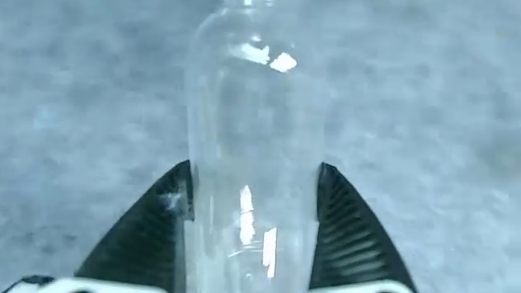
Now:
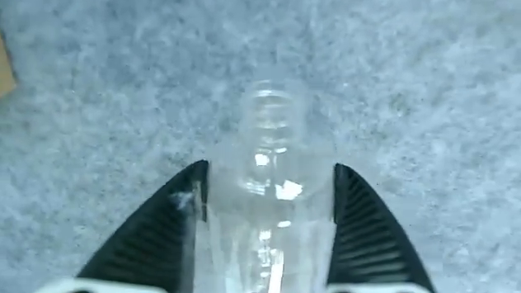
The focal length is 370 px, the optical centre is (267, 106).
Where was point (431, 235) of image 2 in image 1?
out of view
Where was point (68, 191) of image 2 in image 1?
[193, 7]
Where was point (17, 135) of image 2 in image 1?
out of view
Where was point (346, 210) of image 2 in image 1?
on the gripper
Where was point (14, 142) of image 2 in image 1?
out of view
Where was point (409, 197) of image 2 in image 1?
out of view
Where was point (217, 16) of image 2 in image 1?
out of view
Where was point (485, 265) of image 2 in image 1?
out of view
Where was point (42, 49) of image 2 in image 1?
out of view
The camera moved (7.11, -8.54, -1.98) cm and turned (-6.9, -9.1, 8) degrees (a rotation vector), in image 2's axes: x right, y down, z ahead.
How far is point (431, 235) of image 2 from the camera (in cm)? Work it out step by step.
In image 1: out of view, so can't triangulate
Depth ≈ 15.3 cm
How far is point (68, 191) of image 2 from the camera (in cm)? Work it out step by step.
In image 1: (193, 7)
Lens distortion: small
With the camera's turn undone = (193, 7) rotated by (6.9, 9.1, -8) degrees = (235, -32)
Disparity in y = -32 − 191 = -223 px
Pixels from centre = -32 − 106 = -138 px
Depth = (focal length × move down − pixels from centre × move ahead) / disparity = (370 × (-8.54) − (-138) × (-1.98)) / (-223) = (-3159.8 − 273.24) / (-223) = -3433.04 / (-223) = 15.4 cm
